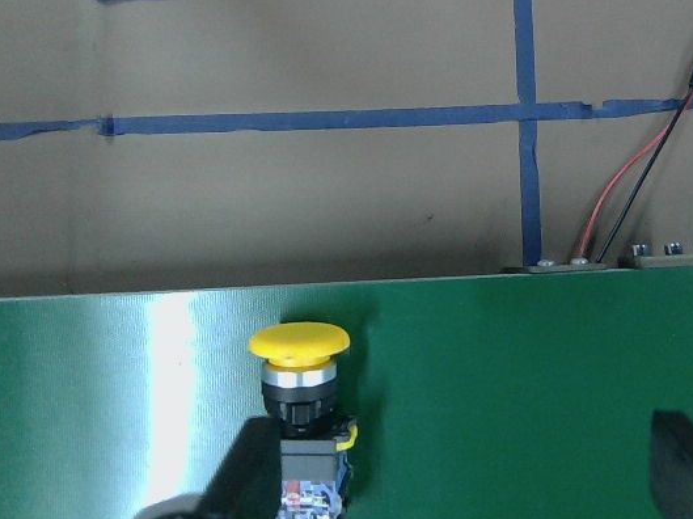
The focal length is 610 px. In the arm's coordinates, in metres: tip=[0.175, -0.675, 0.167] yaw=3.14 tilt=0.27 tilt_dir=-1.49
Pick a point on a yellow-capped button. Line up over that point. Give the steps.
Yellow-capped button: pixel (296, 345)
Spot straight below the gripper: (452, 381)
Gap right in the picture ≈ -0.061 m
Gap up in the picture ≈ 0.018 m
Picture right, in the arm's axes = (cos(yaw), sin(yaw)) = (cos(3.14), sin(3.14)) = (-1.000, 0.002)
Picture up, in the arm's axes = (-sin(yaw), cos(yaw)) = (-0.002, -1.000)
Move = gap right * picture right + gap up * picture up = -0.061 * (-1.000, 0.002) + 0.018 * (-0.002, -1.000) = (0.061, -0.018) m
Target = tip + move = (0.175, -0.675) + (0.061, -0.018) = (0.236, -0.693) m
Distance to move = sqrt(0.061^2 + (-0.018)^2) = 0.064 m
Lined up before the move (within 0.02 m)? 0.064 >= 0.02, so no
